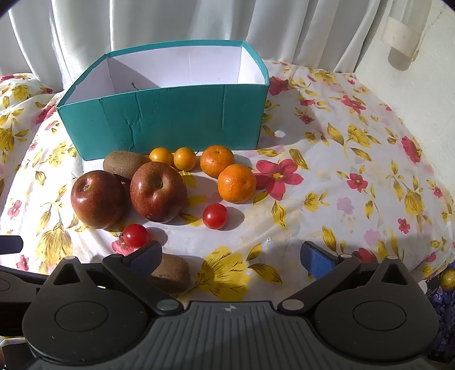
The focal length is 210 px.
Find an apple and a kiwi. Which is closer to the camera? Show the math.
Apple: pixel (158, 194), depth ≈ 21.1 cm
Kiwi: pixel (122, 163), depth ≈ 24.1 cm
Compare the depths: 21.1 < 24.1
Answer: apple
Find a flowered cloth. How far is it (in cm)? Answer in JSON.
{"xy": [346, 180], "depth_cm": 30.2}
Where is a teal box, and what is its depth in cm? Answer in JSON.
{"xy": [195, 94], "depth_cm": 22.5}
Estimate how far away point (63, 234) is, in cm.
21.7
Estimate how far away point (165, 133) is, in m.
0.268
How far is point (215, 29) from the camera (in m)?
0.422
